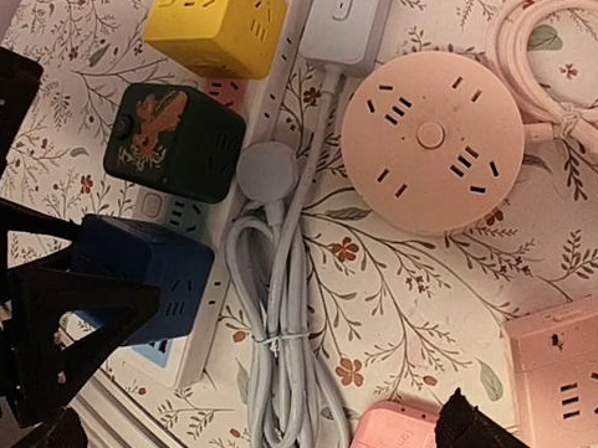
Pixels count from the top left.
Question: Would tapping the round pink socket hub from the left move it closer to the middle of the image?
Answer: No

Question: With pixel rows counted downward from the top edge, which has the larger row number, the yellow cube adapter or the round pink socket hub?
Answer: The round pink socket hub

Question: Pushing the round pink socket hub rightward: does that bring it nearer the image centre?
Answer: No

